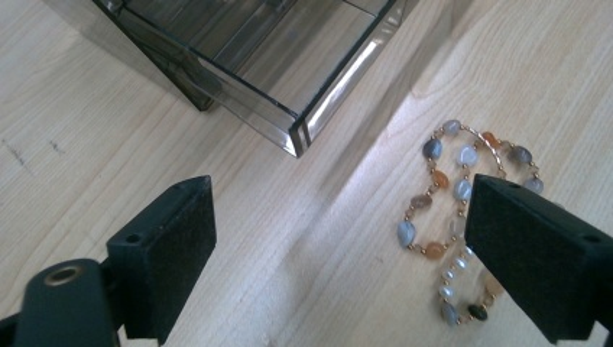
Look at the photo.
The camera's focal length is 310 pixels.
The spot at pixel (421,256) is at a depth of 0.14 metres.
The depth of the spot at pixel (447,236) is 0.14 metres.
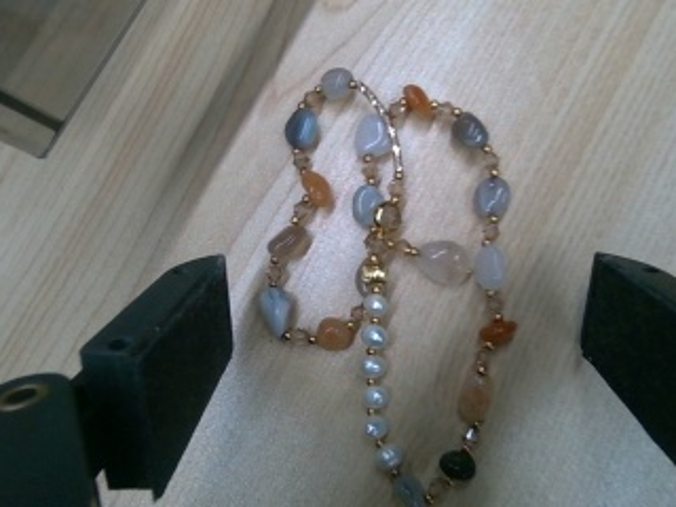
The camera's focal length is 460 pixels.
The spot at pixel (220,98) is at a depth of 0.12 metres.
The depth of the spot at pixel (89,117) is 0.13 metres.
